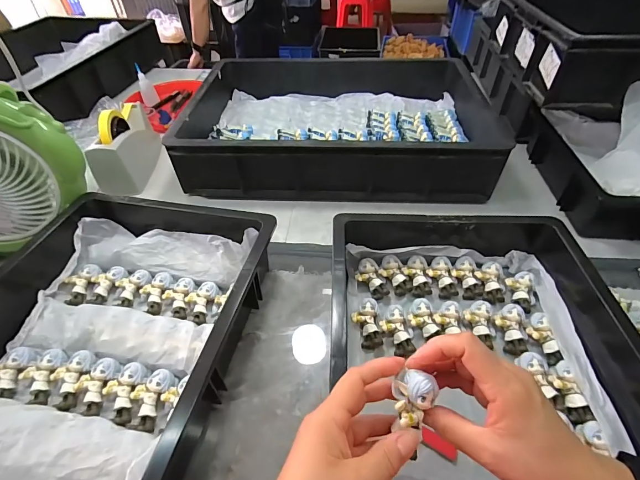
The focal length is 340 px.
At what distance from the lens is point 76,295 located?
458 millimetres

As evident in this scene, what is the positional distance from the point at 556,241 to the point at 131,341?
1.789ft

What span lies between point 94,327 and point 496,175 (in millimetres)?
641

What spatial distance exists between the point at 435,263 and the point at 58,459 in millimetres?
474

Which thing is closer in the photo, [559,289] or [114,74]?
[559,289]

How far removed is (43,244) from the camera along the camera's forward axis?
460 mm

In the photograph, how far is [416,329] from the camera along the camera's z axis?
1.423 feet

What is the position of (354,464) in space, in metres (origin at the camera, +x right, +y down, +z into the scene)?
(0.021, 0.137, 0.205)

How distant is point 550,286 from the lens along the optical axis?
43.9 cm

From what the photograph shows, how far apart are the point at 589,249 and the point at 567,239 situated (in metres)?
0.139

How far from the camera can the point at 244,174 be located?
0.598 metres

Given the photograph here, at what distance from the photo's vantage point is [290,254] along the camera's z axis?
1.765 feet

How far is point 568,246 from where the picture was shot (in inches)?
16.49

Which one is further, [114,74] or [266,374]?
[114,74]

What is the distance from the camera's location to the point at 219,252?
463 mm

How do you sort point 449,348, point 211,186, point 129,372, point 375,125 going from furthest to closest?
1. point 375,125
2. point 211,186
3. point 129,372
4. point 449,348

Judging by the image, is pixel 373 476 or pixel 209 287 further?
pixel 209 287

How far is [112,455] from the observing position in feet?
1.022

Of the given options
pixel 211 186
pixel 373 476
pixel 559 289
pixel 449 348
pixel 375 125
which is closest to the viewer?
pixel 373 476

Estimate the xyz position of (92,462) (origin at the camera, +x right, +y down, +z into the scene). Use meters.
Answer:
(-0.208, 0.203, 0.306)

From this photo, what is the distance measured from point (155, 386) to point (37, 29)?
4.411ft

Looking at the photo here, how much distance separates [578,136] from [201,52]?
1.400 metres

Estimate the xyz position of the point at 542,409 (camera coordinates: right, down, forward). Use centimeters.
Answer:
(14.3, 10.9, 21.6)
